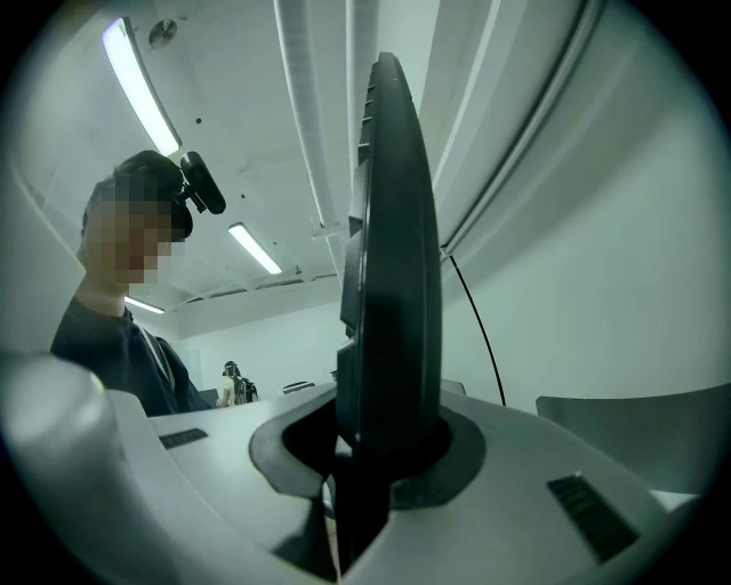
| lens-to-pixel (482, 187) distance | 25.4 inches |
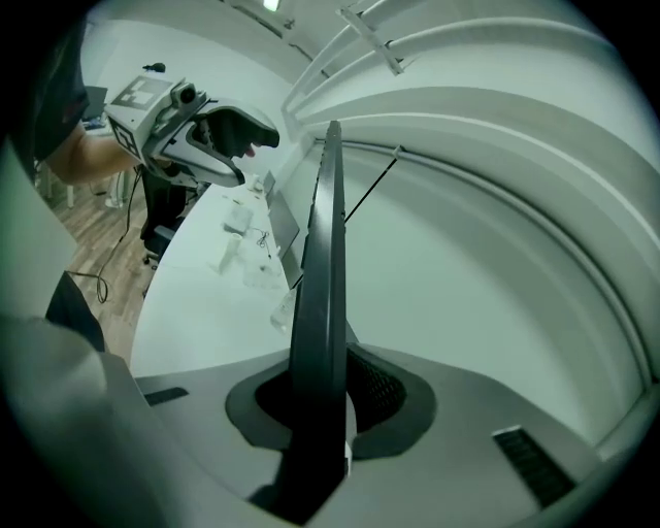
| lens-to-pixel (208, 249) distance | 24.6 inches |
